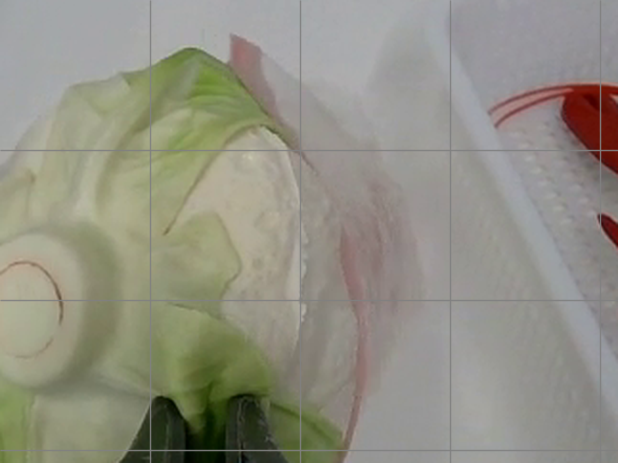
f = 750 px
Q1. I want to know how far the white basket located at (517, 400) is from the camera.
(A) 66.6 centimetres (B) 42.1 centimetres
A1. (B)

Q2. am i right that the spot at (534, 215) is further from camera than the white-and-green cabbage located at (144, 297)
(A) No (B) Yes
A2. (B)

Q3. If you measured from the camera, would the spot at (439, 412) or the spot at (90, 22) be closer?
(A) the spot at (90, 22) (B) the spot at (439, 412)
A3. (B)

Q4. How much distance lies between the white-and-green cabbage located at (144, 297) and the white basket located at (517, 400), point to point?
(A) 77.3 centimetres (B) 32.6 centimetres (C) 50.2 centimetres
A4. (B)

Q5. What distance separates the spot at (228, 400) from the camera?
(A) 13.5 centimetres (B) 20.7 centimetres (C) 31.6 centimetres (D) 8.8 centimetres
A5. (A)

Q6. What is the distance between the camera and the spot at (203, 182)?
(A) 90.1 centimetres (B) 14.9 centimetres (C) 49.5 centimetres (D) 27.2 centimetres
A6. (B)

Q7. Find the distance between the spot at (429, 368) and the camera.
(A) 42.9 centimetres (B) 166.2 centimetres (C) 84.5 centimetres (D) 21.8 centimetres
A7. (A)

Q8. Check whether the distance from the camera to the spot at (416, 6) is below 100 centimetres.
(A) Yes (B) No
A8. (A)

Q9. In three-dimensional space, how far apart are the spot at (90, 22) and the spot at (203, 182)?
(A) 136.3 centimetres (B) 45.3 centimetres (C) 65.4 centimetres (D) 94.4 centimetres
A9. (B)

